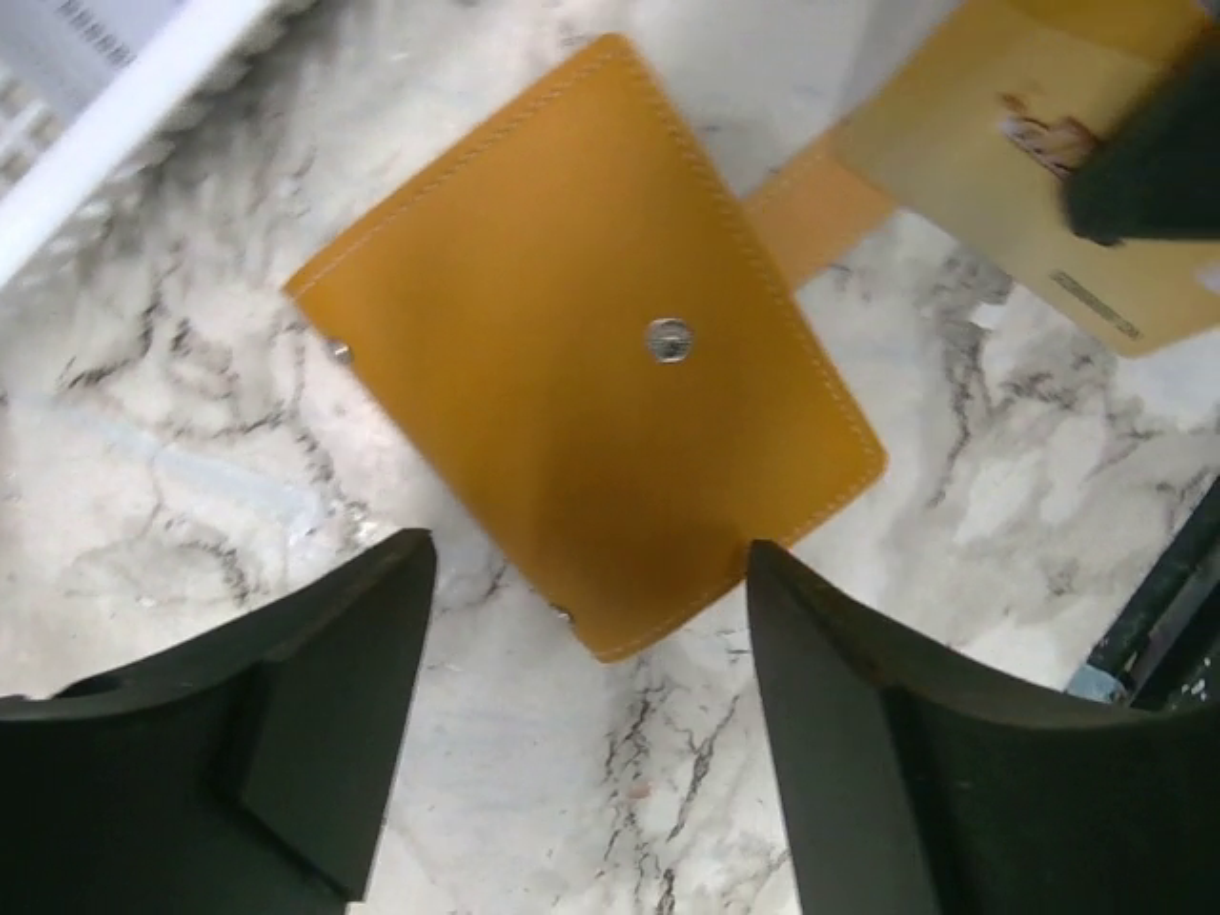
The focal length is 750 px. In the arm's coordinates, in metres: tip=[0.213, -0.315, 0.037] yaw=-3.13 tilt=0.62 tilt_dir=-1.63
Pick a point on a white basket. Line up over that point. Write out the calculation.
White basket: pixel (65, 172)
Spot straight below the gripper: (582, 544)
Offset right in the image ~ -0.070 m
Offset up in the image ~ 0.070 m
Image right, in the arm's axes = (cos(yaw), sin(yaw)) = (cos(-3.13), sin(-3.13)) = (-1.000, -0.012)
Image up, in the arm's axes = (-sin(yaw), cos(yaw)) = (0.012, -1.000)
Move = offset right * image right + offset up * image up = -0.070 * (-1.000, -0.012) + 0.070 * (0.012, -1.000) = (0.071, -0.069) m
New position = tip + move = (0.213, -0.315) + (0.071, -0.069) = (0.284, -0.384) m
Distance to move = sqrt(0.071**2 + (-0.069)**2) = 0.099 m
Lined up before moving (within 0.02 m)? 0.099 >= 0.02, so no
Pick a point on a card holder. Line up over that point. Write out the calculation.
Card holder: pixel (574, 323)
Spot straight below the gripper: (582, 544)
Offset right in the image ~ -0.001 m
Offset up in the image ~ 0.046 m
Image right, in the arm's axes = (cos(yaw), sin(yaw)) = (cos(-3.13), sin(-3.13)) = (-1.000, -0.012)
Image up, in the arm's axes = (-sin(yaw), cos(yaw)) = (0.012, -1.000)
Move = offset right * image right + offset up * image up = -0.001 * (-1.000, -0.012) + 0.046 * (0.012, -1.000) = (0.002, -0.046) m
New position = tip + move = (0.213, -0.315) + (0.002, -0.046) = (0.215, -0.361) m
Distance to move = sqrt(0.002**2 + (-0.046)**2) = 0.046 m
Lined up before moving (within 0.02 m)? 0.046 >= 0.02, so no
